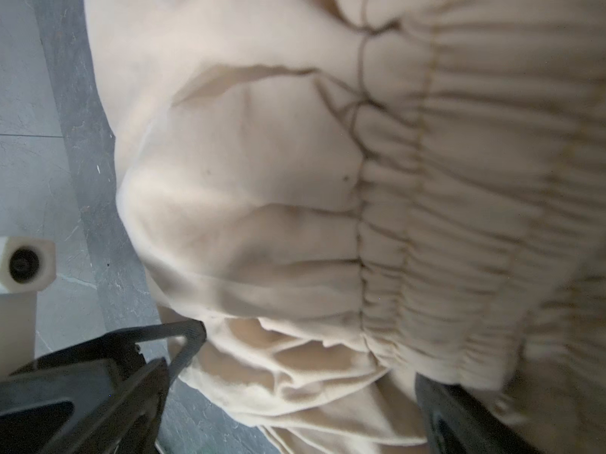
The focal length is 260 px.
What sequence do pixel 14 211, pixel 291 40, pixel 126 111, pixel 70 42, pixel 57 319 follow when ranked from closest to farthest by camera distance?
1. pixel 291 40
2. pixel 126 111
3. pixel 70 42
4. pixel 14 211
5. pixel 57 319

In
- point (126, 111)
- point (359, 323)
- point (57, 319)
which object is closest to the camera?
point (359, 323)

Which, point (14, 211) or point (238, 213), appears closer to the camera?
point (238, 213)

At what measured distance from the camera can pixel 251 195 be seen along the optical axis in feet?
0.271

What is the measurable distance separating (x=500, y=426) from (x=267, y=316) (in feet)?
0.242

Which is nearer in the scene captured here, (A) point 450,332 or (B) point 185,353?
(A) point 450,332

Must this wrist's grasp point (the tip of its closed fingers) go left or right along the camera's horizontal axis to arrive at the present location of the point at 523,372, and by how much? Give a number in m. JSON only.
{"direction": "right", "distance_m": 0.068}

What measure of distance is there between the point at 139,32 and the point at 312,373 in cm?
16.1

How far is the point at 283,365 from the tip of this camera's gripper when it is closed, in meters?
0.020

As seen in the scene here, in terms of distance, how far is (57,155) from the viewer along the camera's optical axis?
0.436 meters

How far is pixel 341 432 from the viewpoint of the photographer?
112 millimetres

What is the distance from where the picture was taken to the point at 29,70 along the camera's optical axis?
39.9cm

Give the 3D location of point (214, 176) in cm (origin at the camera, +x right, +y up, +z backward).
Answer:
(-2.9, 1.6, -8.3)

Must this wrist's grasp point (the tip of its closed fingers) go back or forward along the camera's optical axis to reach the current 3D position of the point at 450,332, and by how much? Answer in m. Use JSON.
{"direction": "back", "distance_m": 0.018}

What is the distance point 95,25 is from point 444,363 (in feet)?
0.727

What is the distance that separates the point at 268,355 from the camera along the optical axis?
11.7 centimetres

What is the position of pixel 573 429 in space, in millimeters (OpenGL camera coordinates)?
(74, -52, -73)

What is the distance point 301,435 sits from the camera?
12.8cm

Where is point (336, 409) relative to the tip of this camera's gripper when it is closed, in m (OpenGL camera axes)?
(0.019, -0.026, -0.020)

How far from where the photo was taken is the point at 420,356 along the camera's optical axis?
8.4 cm

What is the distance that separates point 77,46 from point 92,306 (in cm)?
44.4

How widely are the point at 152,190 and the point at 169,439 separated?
1.284 ft

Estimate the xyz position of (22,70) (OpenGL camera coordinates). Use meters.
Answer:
(-0.449, 0.235, -0.392)

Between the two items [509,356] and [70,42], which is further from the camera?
[70,42]

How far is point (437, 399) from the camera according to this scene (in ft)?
0.293

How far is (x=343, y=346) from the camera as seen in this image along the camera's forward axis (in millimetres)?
105

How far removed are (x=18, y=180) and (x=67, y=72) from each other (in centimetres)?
22.7
